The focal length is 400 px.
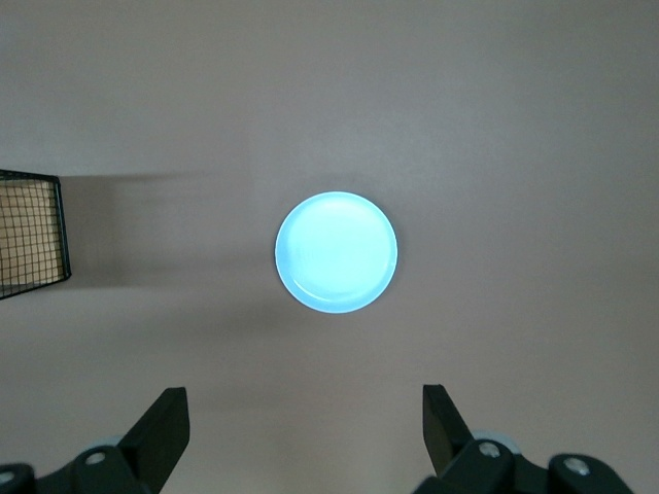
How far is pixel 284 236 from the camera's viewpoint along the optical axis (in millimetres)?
609

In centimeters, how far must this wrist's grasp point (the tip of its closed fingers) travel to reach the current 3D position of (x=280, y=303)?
47.0

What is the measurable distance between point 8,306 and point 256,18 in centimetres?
58.5

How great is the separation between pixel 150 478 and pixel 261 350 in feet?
1.739

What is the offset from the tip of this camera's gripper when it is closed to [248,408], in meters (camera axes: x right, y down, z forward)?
(-0.125, 0.200, 0.483)

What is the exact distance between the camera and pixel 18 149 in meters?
0.592

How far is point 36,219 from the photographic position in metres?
0.555

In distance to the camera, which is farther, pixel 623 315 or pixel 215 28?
pixel 623 315

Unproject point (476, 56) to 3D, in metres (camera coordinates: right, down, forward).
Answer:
(0.214, -0.286, 0.587)

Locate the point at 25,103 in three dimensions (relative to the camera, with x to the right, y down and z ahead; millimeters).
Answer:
(-455, -215, 585)

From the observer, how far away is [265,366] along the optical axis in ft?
2.098

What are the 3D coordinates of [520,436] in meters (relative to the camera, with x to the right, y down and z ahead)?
(0.315, 0.315, 0.660)

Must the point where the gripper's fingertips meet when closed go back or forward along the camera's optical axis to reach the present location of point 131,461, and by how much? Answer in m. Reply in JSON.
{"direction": "back", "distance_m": 0.053}

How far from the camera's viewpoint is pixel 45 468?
0.654 meters

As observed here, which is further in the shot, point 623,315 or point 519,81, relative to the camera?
point 623,315

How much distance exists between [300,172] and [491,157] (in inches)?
11.51

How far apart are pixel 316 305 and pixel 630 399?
547mm

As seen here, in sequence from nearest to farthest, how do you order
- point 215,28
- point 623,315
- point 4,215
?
point 4,215, point 215,28, point 623,315

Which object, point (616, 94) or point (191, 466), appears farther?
point (191, 466)

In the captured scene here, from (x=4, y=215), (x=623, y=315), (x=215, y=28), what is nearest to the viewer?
(x=4, y=215)

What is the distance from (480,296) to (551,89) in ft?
1.093

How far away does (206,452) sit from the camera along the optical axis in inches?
25.79

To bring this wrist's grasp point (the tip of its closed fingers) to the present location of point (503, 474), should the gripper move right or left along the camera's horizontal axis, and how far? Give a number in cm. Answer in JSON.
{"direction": "right", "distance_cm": 5.2}

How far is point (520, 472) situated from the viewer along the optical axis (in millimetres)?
100

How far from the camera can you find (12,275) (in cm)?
51.2

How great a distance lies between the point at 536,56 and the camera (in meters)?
0.588

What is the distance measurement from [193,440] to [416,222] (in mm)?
508
